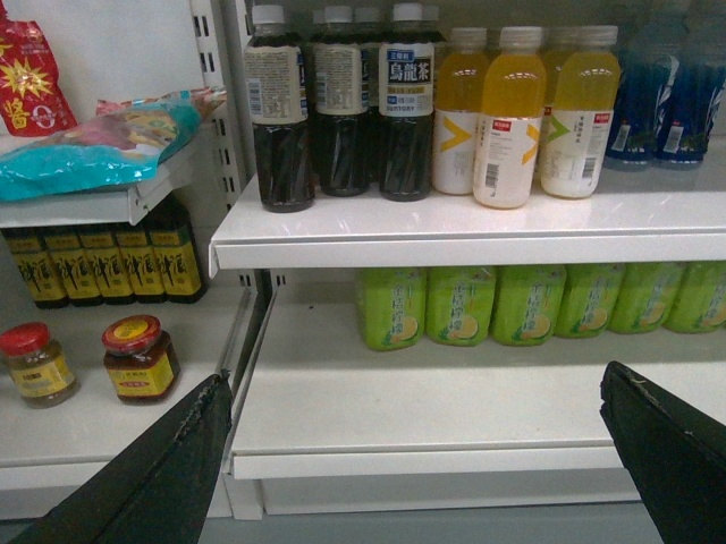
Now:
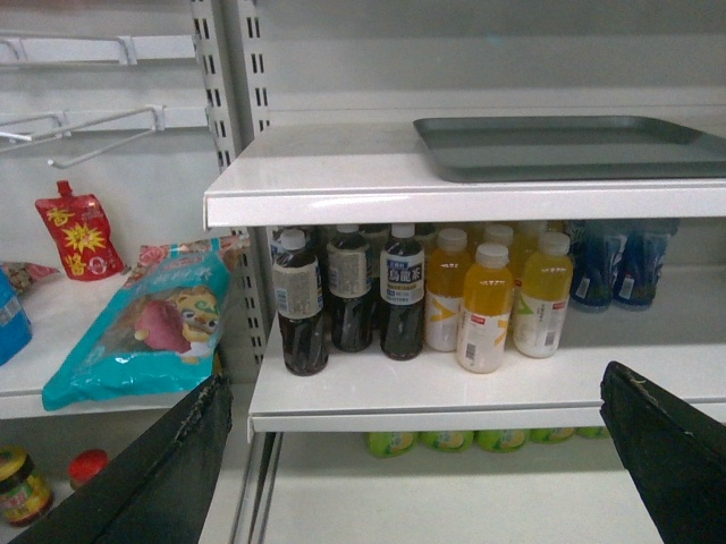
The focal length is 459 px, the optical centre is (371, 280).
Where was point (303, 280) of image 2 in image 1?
[281, 65]
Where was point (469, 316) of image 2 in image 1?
[490, 124]
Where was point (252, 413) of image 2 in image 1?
[215, 240]
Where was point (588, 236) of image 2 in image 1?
[630, 65]
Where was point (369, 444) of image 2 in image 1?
[365, 334]
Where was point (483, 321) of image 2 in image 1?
[509, 126]
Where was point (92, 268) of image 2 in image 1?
[37, 119]
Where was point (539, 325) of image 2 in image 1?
[576, 148]
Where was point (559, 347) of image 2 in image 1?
[597, 188]
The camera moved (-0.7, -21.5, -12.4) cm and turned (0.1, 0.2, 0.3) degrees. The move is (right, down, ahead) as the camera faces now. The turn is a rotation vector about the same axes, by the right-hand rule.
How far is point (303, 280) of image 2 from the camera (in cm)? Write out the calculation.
Same point in image 1: (281, 65)
Lens distortion: small
With the camera's turn undone = (281, 65) rotated by (-0.1, -0.2, -0.3) degrees = (278, 66)
Shift in y = 66 − 280 = -214 px
Pixels from centre = 66 − 280 = -214 px
Depth = (focal length × move down − pixels from centre × move ahead) / shift = (459 × (-21.5) − (-214) × (-12.4)) / (-214) = (-9868.5 − 2653.6) / (-214) = -12522.1 / (-214) = 58.5 cm
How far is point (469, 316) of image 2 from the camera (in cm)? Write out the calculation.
Same point in image 1: (490, 124)
Lens distortion: small
With the camera's turn undone = (490, 124) rotated by (-0.1, -0.2, -0.3) degrees = (487, 124)
Shift in y = 124 − 316 = -192 px
Pixels from centre = 124 − 280 = -156 px
Depth = (focal length × move down − pixels from centre × move ahead) / shift = (459 × (-21.5) − (-156) × (-12.4)) / (-192) = (-9868.5 − 1934.4) / (-192) = -11802.9 / (-192) = 61.5 cm
